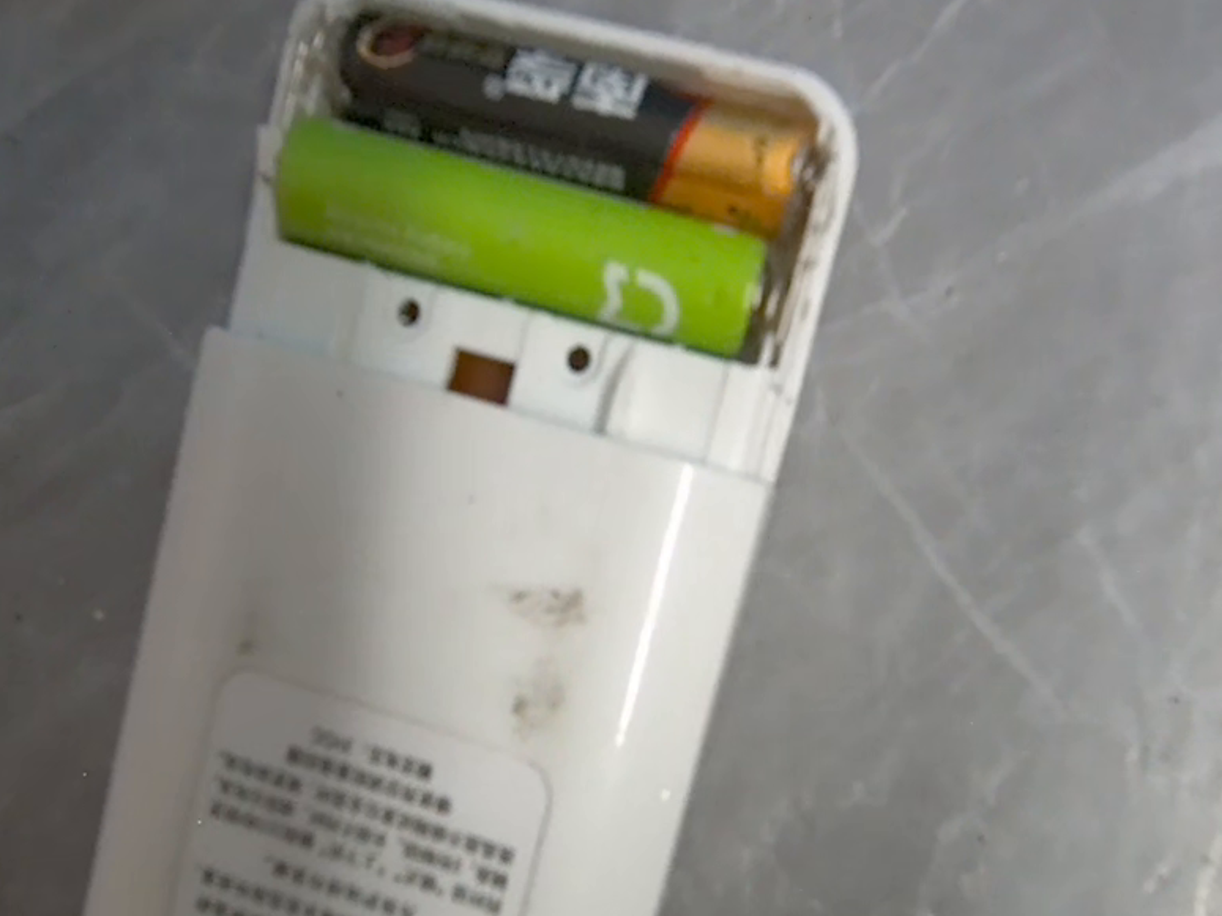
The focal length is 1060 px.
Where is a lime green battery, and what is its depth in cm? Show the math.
Pixel: (412, 207)
Edges: (278, 171), (759, 302)
Size in the image = sqrt((759 - 278)^2 + (302 - 171)^2) = 499 px
Real size: about 4.4 cm
Distance from the camera = focal length * real size / size in the image = 1060 * 4.4 / 499 = 9.3 cm
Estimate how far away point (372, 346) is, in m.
0.094
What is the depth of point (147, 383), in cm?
11.5
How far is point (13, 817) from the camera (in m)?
0.120
